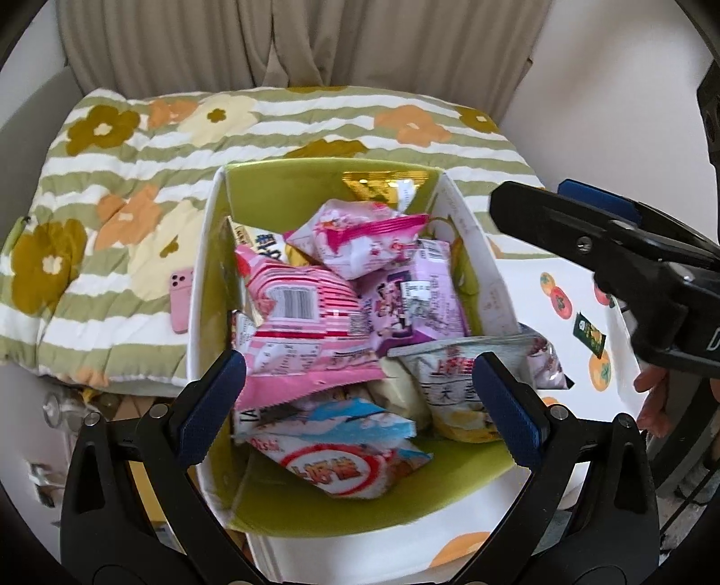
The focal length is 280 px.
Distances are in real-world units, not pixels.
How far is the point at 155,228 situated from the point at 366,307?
60.7 cm

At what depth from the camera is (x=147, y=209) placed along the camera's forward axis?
21.93 inches

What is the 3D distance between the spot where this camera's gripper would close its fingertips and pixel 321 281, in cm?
7.4

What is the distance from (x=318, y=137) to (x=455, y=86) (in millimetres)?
933

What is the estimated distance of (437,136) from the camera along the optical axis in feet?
2.99

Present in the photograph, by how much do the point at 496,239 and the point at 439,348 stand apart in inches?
24.27

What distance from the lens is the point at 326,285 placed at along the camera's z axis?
191mm

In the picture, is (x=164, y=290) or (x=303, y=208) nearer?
(x=303, y=208)

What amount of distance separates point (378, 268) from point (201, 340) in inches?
5.60

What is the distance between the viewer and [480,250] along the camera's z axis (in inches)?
10.26

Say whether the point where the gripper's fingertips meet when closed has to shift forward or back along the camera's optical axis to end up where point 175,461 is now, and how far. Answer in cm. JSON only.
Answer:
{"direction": "back", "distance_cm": 8.6}

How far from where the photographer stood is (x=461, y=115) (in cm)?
105.3

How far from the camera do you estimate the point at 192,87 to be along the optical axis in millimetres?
897

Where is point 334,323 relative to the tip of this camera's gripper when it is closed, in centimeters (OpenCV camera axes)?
(-1.6, -0.4, 4.9)

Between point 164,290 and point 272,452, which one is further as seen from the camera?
point 164,290

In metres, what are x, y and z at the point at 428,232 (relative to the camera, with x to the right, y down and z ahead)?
(0.089, -0.056, 0.348)

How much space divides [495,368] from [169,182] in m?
0.84

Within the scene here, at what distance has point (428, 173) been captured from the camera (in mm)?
301

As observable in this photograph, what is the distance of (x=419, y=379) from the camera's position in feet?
0.69

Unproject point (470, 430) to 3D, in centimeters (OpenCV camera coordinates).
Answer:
(8.6, 12.0, 17.9)

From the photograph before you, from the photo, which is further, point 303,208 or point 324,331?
point 303,208

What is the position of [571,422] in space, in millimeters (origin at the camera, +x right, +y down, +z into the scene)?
(62, 43, 55)

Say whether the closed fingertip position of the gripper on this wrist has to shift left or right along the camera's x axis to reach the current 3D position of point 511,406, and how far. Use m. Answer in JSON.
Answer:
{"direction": "right", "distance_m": 0.049}

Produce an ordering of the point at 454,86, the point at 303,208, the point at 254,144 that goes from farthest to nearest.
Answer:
the point at 454,86 → the point at 254,144 → the point at 303,208

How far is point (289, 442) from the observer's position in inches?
5.94

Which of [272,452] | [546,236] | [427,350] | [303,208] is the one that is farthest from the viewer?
[303,208]
